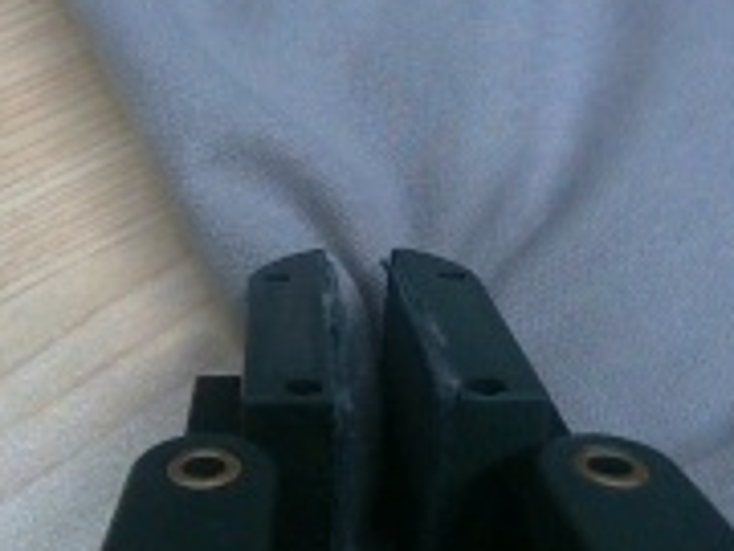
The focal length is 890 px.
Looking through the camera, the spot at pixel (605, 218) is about 11.5 centimeters away.
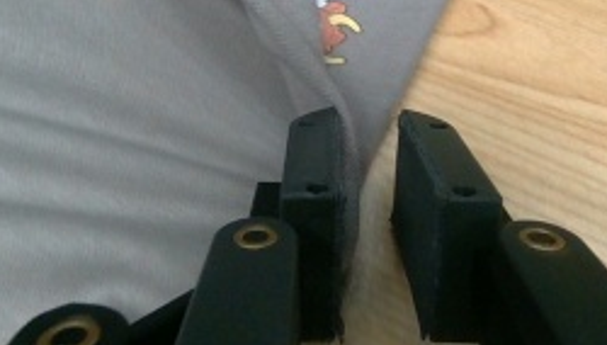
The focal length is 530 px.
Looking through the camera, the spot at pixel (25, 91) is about 10.9 centimeters away.
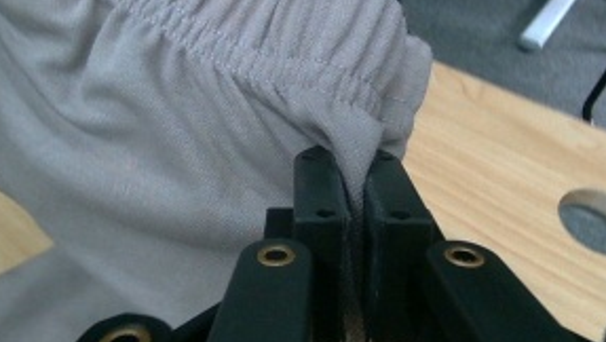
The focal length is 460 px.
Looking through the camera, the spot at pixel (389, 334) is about 8.3 centimeters away.
